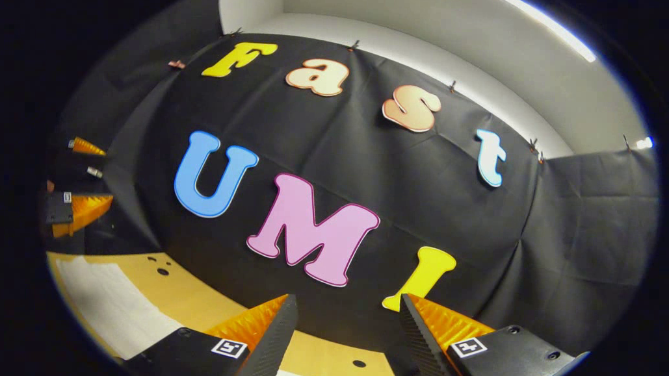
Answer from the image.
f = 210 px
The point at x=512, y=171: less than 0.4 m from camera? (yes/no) no
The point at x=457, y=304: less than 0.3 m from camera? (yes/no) no
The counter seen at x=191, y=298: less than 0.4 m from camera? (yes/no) no
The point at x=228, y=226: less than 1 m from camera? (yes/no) yes
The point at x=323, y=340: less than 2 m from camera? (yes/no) yes
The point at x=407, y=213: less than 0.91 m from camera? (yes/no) yes
